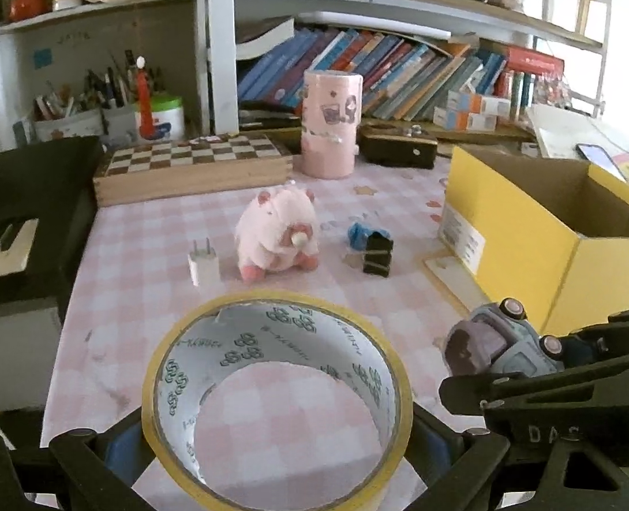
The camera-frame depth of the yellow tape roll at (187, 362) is 0.143m.
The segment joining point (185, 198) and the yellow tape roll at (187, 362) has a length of 0.483m.
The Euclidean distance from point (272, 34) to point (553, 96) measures 0.690m.
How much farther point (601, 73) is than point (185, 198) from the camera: 0.281m.
